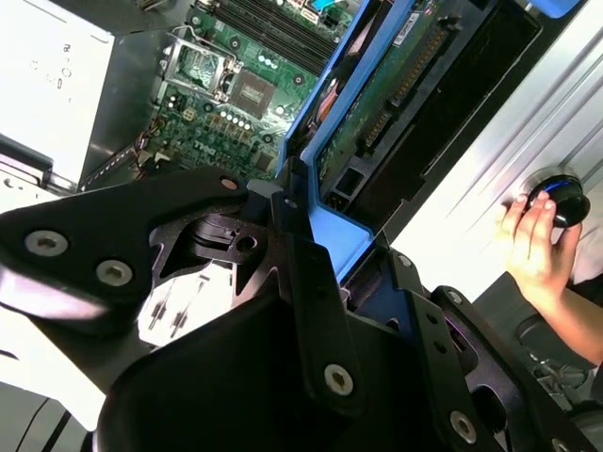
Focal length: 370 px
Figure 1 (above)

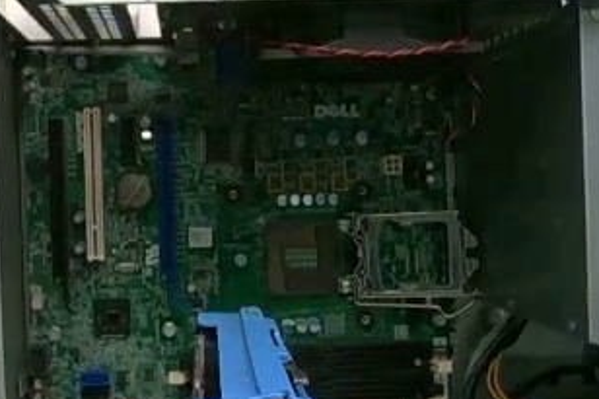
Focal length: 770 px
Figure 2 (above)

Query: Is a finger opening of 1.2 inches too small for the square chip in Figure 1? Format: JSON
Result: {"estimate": true}
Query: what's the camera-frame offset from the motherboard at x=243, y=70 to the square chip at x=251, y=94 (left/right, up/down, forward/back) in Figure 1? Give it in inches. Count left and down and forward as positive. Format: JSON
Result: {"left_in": -0.3, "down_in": 0.9, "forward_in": 0.5}
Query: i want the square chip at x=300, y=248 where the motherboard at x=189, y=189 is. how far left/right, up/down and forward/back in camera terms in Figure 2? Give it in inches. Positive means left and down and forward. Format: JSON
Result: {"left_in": 2.5, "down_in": -1.3, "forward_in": 0.0}
